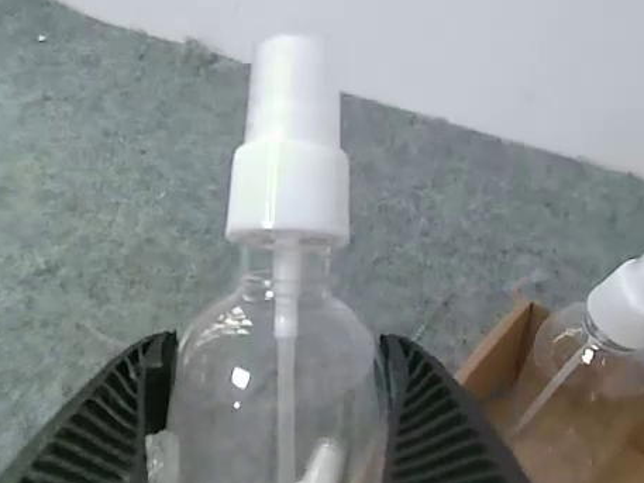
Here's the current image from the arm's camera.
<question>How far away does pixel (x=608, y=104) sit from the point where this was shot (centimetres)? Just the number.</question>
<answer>40.4</answer>
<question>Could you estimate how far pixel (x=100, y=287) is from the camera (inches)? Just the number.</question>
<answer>13.6</answer>
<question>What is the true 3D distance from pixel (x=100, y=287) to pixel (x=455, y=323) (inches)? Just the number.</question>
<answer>7.6</answer>
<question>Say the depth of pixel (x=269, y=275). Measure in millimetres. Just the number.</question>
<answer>122</answer>
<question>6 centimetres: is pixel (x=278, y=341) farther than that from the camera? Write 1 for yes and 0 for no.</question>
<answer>1</answer>
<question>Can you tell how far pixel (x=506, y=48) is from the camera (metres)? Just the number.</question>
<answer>0.410</answer>
